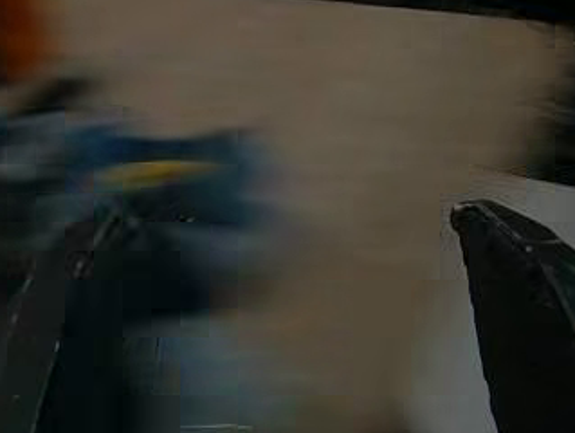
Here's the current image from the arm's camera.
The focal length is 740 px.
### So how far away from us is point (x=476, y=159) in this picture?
approx. 0.349 meters

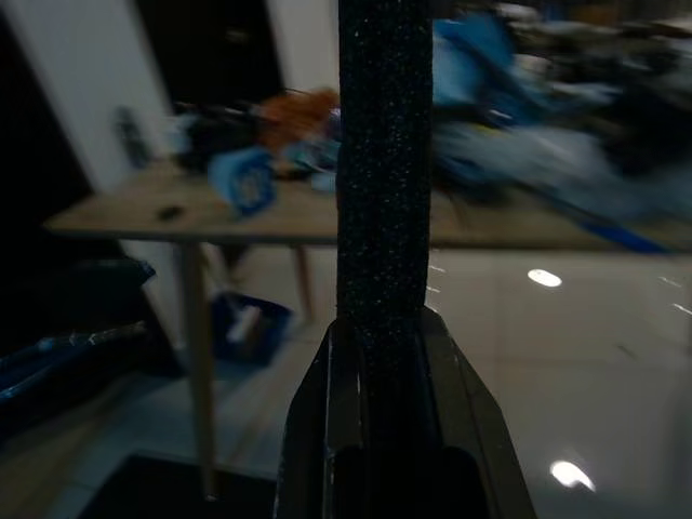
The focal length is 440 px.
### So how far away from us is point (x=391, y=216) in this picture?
approx. 0.088 meters

